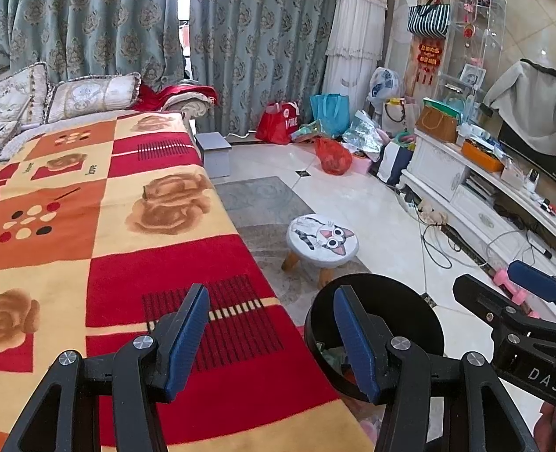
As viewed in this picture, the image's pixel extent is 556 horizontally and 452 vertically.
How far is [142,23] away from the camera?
1284mm

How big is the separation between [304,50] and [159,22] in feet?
4.157

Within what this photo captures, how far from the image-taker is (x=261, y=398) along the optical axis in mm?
222

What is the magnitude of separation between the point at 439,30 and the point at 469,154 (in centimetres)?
97.4

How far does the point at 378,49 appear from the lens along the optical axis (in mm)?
1905

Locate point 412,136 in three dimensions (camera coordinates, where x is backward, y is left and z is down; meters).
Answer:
(-1.707, -0.974, -0.644)

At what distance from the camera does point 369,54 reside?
1.897 meters

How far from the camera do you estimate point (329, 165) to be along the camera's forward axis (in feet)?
6.073

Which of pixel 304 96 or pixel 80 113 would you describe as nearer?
pixel 80 113

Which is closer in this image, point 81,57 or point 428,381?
point 428,381

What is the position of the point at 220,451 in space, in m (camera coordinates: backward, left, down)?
(-0.172, 0.048, 0.198)

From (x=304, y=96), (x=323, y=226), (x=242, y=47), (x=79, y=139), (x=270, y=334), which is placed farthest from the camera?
(x=304, y=96)

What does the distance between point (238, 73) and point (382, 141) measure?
1.258 m

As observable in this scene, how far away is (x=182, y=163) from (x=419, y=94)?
200.5cm

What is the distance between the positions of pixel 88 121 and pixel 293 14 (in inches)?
71.40

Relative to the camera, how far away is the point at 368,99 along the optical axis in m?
1.996

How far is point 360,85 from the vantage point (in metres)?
2.037

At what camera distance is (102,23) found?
112.1 cm

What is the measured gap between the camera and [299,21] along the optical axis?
1.836 m

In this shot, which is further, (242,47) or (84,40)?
(242,47)

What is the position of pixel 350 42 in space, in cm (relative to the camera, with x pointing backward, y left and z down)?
(-180.5, -61.0, -150.6)

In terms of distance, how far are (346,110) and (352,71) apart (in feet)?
1.176

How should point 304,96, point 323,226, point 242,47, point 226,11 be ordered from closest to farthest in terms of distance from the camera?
point 323,226
point 226,11
point 242,47
point 304,96
